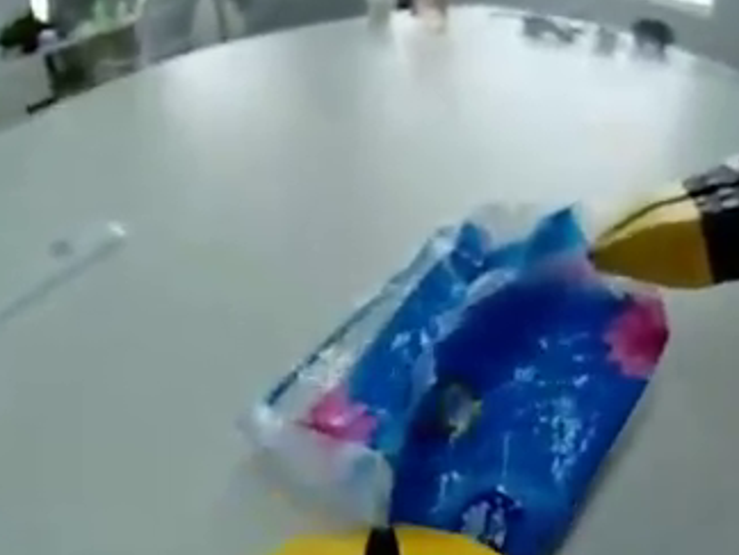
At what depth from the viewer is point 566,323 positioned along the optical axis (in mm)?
164

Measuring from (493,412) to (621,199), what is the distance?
240 millimetres

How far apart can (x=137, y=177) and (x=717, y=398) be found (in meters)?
0.42

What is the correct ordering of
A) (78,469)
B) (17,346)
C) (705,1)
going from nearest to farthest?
(78,469), (17,346), (705,1)

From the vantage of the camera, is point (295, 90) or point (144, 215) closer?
point (144, 215)

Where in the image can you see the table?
(163,192)

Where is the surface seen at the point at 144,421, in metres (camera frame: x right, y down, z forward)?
(-0.090, 0.056, 0.173)

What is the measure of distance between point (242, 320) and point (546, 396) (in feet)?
0.45

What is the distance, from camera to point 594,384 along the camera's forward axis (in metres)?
0.15

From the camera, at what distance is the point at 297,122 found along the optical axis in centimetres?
43.8

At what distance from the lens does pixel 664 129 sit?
0.46 metres

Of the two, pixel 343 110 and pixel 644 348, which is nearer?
pixel 644 348

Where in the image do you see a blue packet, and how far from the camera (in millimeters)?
[470,387], 147 millimeters

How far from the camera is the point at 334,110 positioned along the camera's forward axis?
462mm

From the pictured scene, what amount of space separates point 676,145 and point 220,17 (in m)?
2.67

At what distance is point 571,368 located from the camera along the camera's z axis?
15.2cm

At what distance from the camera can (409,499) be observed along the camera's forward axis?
12.1 cm

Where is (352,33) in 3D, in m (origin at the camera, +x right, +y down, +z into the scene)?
(-0.034, -0.491, 0.887)

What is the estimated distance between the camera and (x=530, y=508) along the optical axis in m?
0.12
